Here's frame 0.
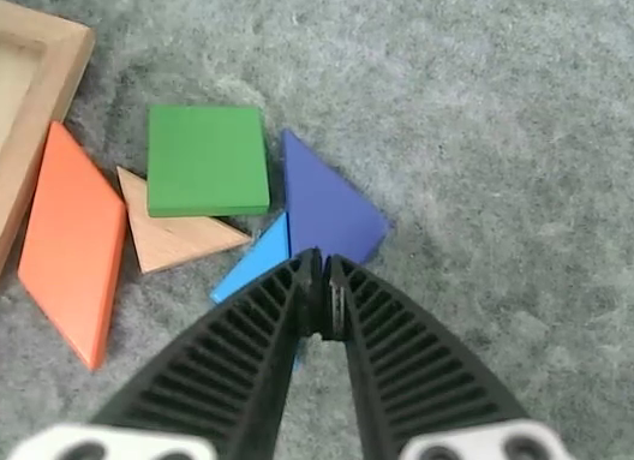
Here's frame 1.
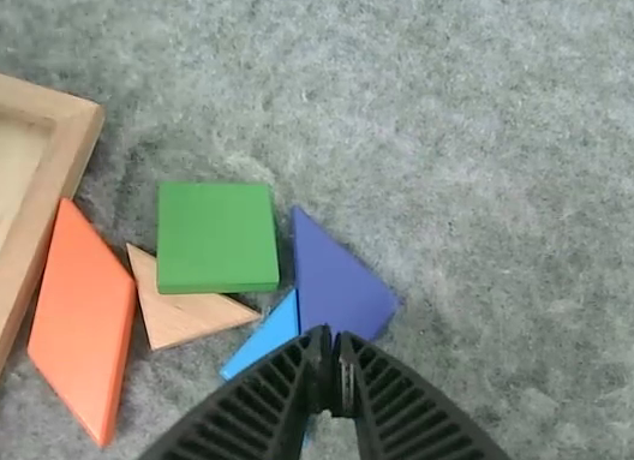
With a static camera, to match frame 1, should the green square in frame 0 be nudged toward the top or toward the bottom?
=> toward the bottom
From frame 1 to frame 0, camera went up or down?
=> down
